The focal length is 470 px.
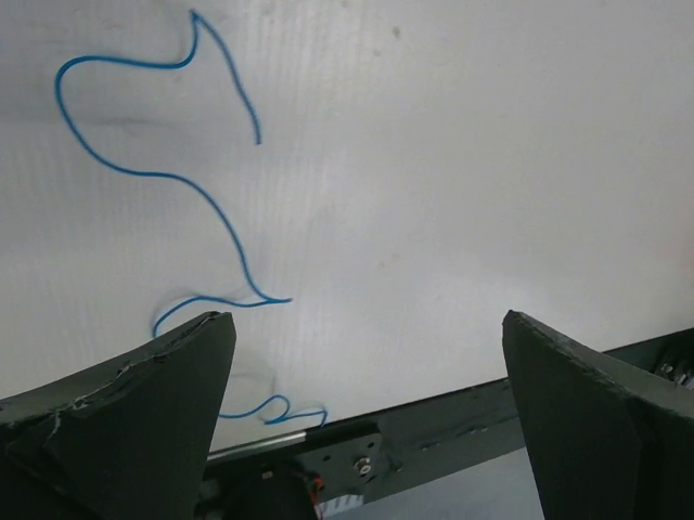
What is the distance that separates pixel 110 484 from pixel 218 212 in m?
0.167

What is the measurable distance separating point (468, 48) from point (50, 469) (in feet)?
0.810

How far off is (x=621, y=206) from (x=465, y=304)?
0.508ft

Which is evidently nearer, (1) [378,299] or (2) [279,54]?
(2) [279,54]

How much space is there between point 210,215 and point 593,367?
0.189 metres

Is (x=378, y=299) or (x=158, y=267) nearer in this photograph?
(x=158, y=267)

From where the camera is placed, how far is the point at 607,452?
0.080 metres

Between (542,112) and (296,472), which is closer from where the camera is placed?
(542,112)

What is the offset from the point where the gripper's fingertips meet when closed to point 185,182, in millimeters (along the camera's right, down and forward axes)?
(-81, -56, 72)

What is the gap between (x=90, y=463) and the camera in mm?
76

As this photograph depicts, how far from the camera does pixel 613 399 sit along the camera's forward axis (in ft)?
0.257

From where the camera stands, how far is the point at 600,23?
0.266 metres

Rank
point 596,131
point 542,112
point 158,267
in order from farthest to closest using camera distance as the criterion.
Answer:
point 596,131 → point 542,112 → point 158,267

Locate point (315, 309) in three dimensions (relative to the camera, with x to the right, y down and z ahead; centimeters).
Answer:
(-1.9, 3.1, 29.3)

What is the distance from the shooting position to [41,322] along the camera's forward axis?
9.01 inches

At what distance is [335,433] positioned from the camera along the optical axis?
1.218ft

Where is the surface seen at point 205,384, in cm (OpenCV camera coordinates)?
(-3.7, 3.3, 12.6)

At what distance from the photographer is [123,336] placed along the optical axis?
0.820 ft

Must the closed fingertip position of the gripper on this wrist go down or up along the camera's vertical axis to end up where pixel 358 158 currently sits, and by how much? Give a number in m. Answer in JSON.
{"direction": "up", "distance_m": 0.073}

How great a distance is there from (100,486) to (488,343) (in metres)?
0.353

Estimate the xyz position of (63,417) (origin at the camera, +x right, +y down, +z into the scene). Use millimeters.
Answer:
(-42, 23, 70)

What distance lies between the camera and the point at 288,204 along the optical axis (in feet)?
0.814

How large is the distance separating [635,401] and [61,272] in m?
0.231

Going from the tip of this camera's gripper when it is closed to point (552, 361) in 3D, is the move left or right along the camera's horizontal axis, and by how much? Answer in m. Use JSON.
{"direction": "right", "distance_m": 0.041}

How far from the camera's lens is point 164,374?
102 millimetres

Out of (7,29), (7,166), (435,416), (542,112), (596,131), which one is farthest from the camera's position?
(435,416)

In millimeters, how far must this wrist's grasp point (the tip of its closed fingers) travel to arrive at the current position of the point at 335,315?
155
